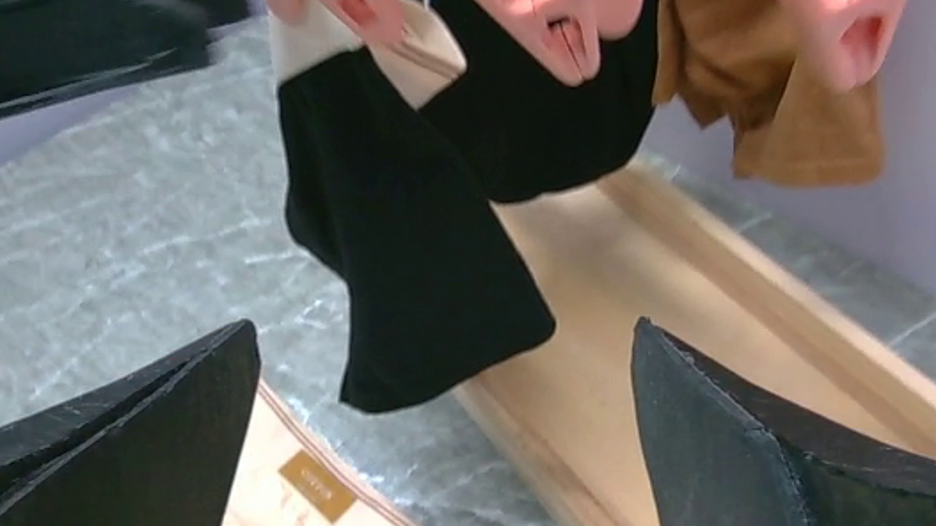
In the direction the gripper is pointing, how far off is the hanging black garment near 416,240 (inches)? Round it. 5 inches
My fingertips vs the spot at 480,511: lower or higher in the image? Higher
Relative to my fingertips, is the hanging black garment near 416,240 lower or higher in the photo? Higher
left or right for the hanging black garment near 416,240 Left
